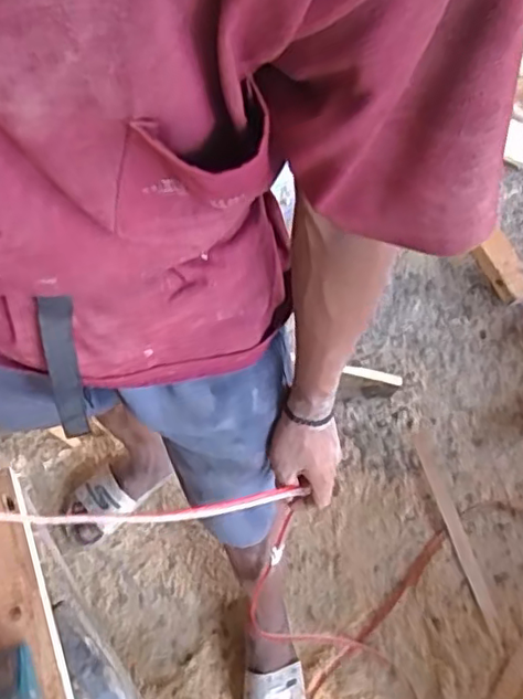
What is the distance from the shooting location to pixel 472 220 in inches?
13.49

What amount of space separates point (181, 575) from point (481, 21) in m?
1.138

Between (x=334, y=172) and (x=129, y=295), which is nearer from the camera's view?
(x=334, y=172)

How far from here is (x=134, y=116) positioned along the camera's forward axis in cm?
27.7

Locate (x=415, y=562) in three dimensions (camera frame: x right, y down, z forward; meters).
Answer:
(0.289, 0.400, 1.263)

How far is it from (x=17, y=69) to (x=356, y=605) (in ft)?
3.767

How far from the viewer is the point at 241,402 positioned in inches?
24.34

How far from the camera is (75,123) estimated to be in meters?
0.283

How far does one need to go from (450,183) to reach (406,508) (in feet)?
3.576

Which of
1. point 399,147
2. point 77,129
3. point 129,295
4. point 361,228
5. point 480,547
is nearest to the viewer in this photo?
point 77,129

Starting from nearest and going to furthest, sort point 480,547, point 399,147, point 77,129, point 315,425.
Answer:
point 77,129 → point 399,147 → point 315,425 → point 480,547

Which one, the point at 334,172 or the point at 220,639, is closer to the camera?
the point at 334,172

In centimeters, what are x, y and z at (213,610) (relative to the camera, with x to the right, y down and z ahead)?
(-8.7, 46.8, 120.9)

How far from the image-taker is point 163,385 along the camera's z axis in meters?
0.600

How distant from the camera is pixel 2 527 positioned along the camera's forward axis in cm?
55.0

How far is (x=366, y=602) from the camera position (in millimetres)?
1219

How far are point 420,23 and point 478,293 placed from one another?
1.427 m

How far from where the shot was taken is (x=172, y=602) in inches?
47.79

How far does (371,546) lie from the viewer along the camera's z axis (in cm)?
126.5

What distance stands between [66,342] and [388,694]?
0.940 m

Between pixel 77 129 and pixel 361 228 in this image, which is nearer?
pixel 77 129

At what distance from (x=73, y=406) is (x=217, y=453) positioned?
15.4 cm

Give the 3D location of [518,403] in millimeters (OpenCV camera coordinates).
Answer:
(556, 117, 1454)
